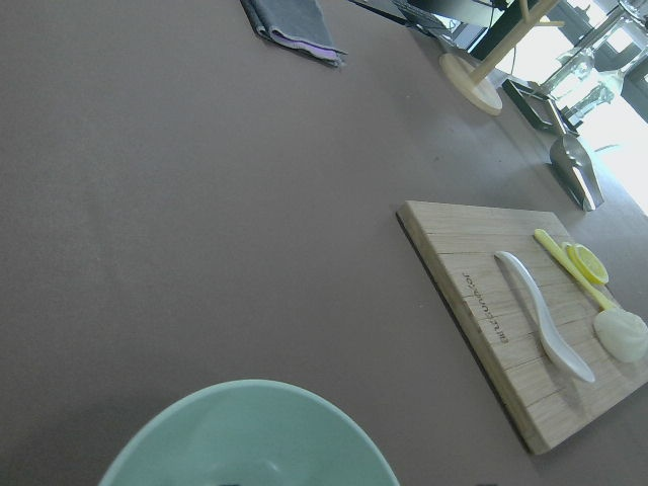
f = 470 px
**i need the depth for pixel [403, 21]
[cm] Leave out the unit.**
94.0

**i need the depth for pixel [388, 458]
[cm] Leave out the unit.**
28.4

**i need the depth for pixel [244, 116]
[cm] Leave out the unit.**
40.9

